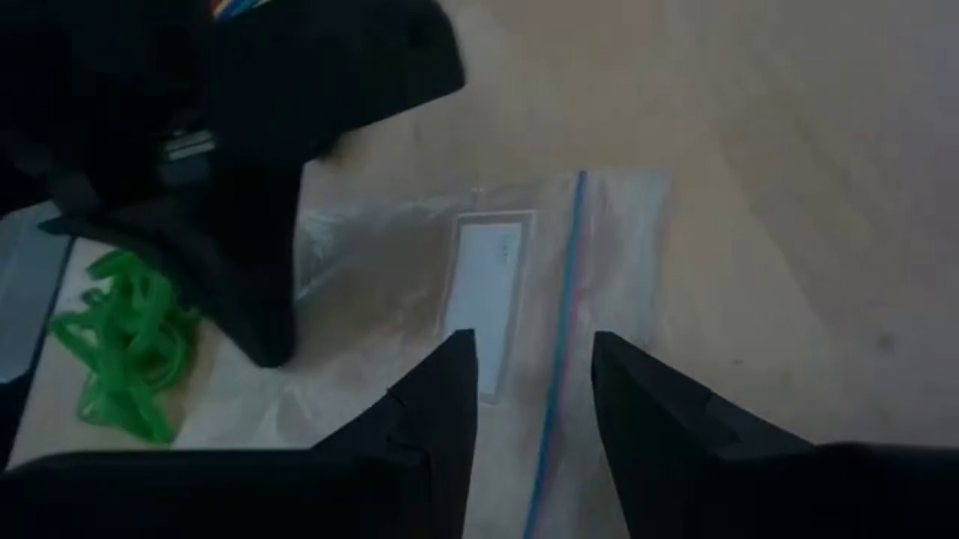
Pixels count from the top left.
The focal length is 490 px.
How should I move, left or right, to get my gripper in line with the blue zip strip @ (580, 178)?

Should be right.

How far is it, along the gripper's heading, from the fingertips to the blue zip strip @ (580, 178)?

4.0 centimetres.

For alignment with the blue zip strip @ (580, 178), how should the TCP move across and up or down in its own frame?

Move 1.6 centimetres to the right and 3.2 centimetres up.

